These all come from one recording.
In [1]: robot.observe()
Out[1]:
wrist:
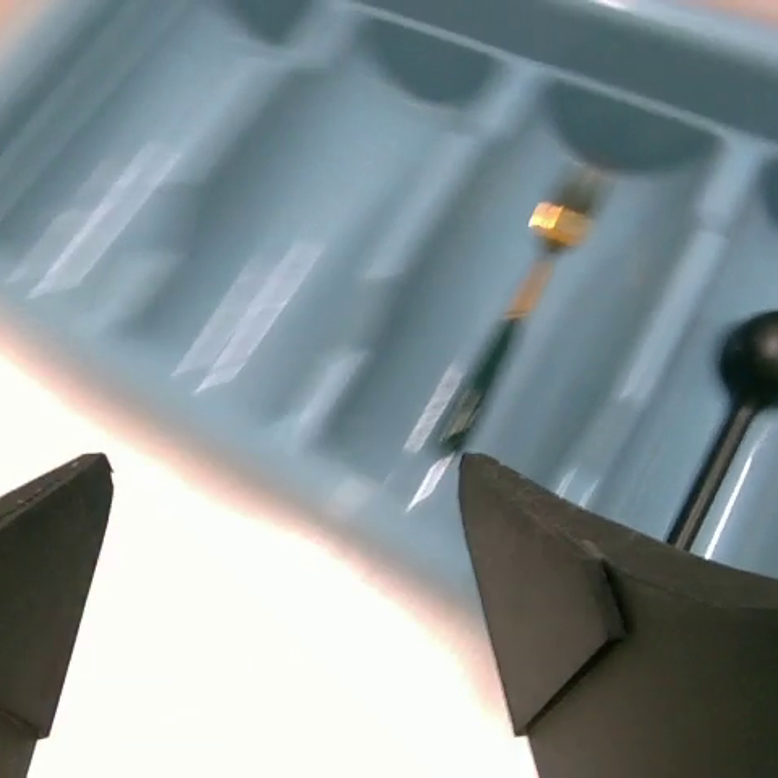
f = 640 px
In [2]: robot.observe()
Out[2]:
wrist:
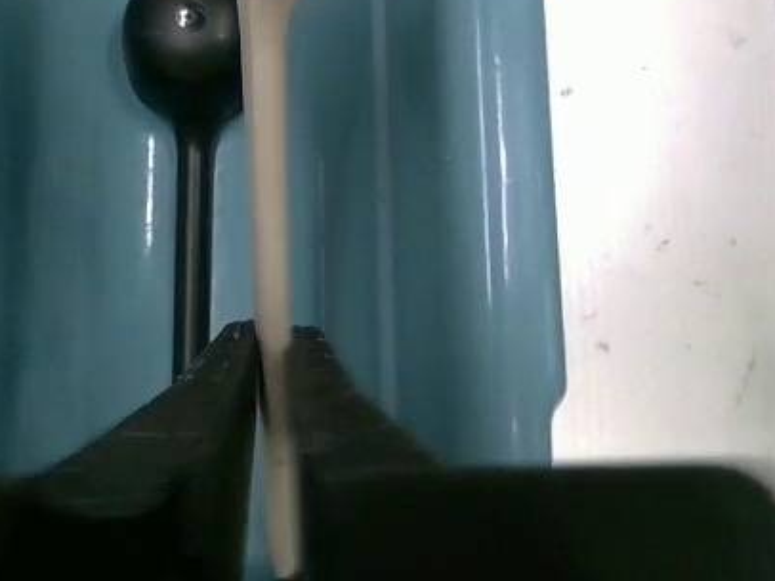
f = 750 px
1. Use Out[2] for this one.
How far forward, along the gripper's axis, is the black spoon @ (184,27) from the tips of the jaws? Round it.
About 10cm.
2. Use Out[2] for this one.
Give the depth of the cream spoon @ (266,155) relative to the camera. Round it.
It's roughly 11cm from the lens.
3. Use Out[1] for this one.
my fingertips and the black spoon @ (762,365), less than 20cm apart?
No
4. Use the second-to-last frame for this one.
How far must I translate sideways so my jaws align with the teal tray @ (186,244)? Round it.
My estimate is 6cm to the left.
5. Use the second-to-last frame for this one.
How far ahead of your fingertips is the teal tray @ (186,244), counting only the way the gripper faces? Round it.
20cm more.
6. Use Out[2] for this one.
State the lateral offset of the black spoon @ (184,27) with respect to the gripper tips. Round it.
Estimate: 3cm to the left.
